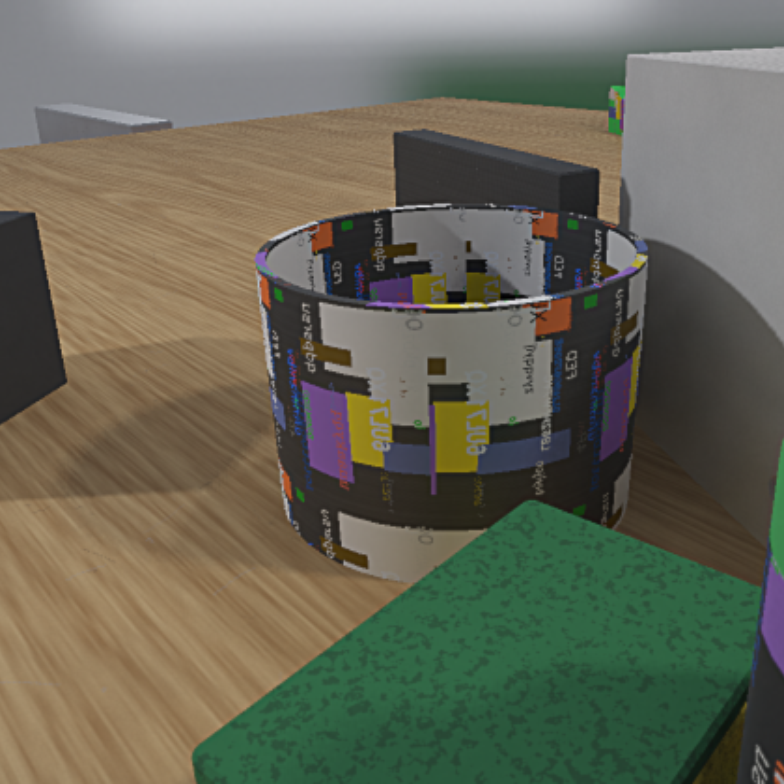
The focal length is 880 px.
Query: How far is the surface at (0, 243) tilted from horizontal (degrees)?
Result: Around 90°.
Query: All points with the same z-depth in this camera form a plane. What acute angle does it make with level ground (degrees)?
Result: Around 66°.
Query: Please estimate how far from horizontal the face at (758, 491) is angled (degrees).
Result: Around 90°.
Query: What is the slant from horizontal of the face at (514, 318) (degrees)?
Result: Around 89°.
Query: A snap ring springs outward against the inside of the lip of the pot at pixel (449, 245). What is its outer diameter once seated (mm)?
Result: Around 104 mm.
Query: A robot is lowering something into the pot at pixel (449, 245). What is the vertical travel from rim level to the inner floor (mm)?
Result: Around 72 mm.
